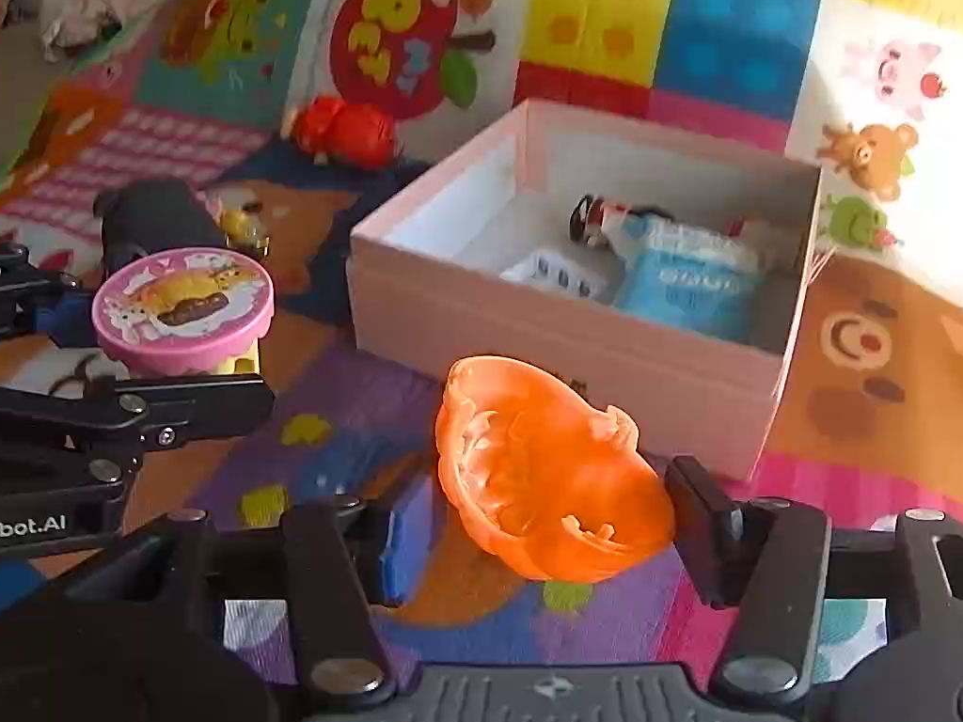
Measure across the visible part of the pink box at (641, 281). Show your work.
True size ~ 20.3 cm
Edges: (383, 206), (796, 327)
Apparent size = sqrt((796 - 383)**2 + (327 - 206)**2) = 430 px
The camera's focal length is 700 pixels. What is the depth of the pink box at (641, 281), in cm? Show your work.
Depth = focal length * true size / apparent size = 700 * 20.3 / 430 = 33.0 cm
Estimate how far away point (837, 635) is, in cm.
22.5
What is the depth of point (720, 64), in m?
0.45
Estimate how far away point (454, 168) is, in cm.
38.2
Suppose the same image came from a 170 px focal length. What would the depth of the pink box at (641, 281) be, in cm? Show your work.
Depth = focal length * true size / apparent size = 170 * 20.3 / 430 = 8.0 cm
